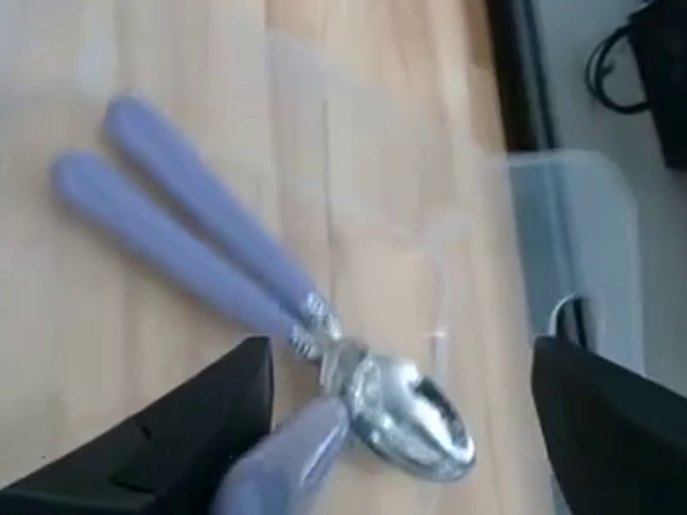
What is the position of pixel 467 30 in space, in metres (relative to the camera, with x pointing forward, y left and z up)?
(0.320, -0.063, 0.116)

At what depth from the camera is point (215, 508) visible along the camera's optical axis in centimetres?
7.2

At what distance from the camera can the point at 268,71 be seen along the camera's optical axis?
0.788 feet

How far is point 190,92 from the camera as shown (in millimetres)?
218

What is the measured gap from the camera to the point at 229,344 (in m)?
0.202

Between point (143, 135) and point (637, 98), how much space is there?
86.17 inches

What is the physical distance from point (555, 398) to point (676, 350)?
205.4 centimetres

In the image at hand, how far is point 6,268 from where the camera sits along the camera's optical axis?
17.1 centimetres

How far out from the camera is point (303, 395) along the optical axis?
209 millimetres

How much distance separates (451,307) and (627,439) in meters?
0.188

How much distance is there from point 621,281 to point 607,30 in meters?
2.181

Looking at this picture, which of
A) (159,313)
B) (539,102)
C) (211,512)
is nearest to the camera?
(211,512)

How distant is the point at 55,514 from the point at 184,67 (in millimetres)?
200

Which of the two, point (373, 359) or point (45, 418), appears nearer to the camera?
point (45, 418)

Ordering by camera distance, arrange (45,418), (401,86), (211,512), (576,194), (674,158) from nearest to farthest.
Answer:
(211,512) < (45,418) < (576,194) < (401,86) < (674,158)

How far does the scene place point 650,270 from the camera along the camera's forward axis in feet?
6.226

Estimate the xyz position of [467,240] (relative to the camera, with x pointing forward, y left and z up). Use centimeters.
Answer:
(28.1, -5.5, 0.8)

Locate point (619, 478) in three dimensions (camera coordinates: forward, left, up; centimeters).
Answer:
(8.0, -3.5, -2.8)

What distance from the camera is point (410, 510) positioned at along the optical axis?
227mm

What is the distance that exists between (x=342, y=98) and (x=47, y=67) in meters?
0.112

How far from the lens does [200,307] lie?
199 millimetres

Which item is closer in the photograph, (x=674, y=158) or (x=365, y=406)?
(x=365, y=406)

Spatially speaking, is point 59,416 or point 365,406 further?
point 365,406
